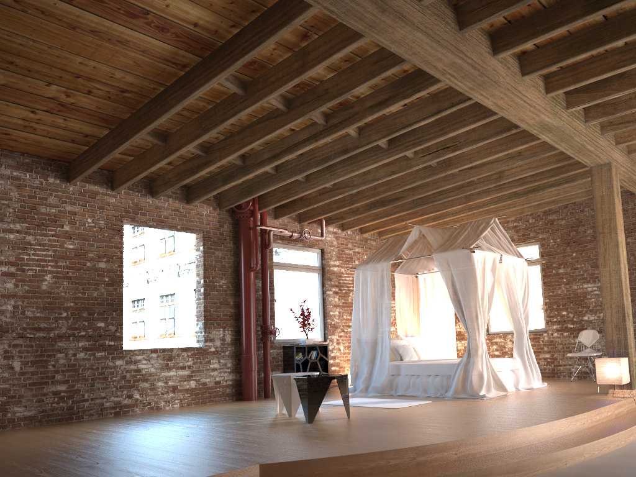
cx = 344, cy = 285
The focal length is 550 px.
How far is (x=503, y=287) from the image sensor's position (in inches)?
367

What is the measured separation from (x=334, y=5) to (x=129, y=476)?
11.4 feet

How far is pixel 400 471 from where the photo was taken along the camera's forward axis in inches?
165

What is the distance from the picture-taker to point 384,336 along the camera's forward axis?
28.7ft

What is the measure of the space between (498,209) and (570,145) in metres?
4.02

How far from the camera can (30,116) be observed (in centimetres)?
594

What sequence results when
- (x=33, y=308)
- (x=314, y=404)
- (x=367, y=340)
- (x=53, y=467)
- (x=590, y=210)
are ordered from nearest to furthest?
(x=53, y=467), (x=314, y=404), (x=33, y=308), (x=367, y=340), (x=590, y=210)

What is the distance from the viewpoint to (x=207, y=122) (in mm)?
6103

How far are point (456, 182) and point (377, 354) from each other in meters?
3.01

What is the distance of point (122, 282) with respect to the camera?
7628mm

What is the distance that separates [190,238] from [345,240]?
19335mm

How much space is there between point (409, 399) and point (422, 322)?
295cm

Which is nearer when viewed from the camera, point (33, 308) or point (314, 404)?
point (314, 404)

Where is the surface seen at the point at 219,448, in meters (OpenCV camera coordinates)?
(-1.05, 1.36, 4.59)

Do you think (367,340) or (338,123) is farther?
(367,340)

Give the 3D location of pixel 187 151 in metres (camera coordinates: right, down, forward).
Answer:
(-2.08, -1.77, 7.20)

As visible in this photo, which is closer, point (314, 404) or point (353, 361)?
point (314, 404)

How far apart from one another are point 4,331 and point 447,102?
5786mm

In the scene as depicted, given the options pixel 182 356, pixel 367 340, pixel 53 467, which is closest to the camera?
pixel 53 467

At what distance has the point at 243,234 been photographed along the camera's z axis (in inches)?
352

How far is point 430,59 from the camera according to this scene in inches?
178

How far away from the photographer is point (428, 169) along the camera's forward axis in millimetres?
8302

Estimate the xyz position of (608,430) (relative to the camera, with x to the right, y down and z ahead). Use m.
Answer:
(2.69, 1.47, 5.58)
